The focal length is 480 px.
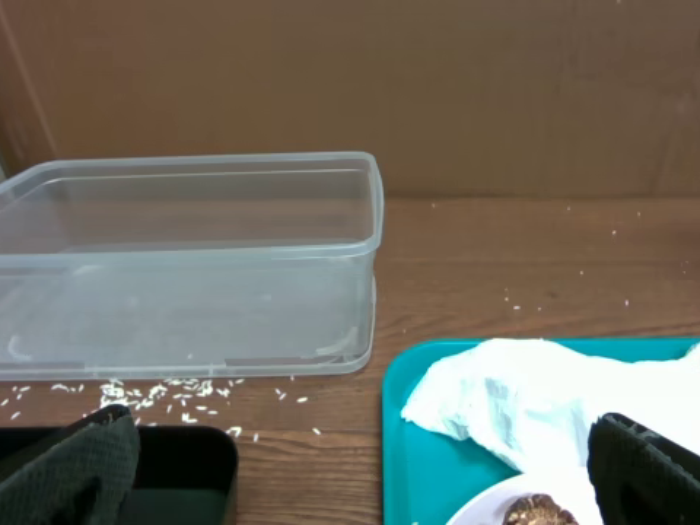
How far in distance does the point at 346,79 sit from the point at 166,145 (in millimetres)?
246

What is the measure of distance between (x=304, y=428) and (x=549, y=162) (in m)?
0.449

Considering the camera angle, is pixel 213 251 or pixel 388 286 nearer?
pixel 213 251

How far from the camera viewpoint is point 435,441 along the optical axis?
28.3 centimetres

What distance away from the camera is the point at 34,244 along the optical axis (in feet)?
1.390

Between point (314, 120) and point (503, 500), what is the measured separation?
46.9 cm

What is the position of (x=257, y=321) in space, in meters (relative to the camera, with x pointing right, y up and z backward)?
(-0.063, -0.040, -0.325)

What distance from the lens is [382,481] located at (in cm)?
25.1

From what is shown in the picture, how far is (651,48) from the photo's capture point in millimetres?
499

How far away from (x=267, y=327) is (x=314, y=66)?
0.344 m

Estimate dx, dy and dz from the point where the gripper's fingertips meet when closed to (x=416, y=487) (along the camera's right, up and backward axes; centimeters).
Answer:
(3.4, -9.0, -16.3)

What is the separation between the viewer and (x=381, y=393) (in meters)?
0.324

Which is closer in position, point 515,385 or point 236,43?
point 515,385

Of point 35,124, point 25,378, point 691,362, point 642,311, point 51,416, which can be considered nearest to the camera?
point 691,362

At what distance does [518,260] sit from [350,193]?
0.180 meters

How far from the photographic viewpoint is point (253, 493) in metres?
0.262

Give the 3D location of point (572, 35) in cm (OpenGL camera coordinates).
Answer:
(24.0, 24.5, -49.9)

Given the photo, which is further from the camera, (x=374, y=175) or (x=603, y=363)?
(x=374, y=175)

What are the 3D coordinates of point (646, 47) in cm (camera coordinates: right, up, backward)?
(32.2, 23.4, -49.8)

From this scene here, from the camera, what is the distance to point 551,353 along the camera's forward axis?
0.939 ft

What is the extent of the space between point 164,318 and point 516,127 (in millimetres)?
445

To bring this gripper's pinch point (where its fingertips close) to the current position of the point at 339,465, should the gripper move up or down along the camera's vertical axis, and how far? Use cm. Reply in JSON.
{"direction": "down", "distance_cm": 8.5}

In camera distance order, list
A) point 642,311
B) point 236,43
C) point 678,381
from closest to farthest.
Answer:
point 678,381 < point 642,311 < point 236,43

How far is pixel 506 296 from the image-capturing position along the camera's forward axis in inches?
16.24

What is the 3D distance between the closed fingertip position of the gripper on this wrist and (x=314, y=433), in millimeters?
215

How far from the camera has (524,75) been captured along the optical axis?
524 millimetres

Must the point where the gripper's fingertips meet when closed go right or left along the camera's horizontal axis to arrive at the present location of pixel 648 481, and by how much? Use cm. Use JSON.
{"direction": "right", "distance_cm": 4.6}
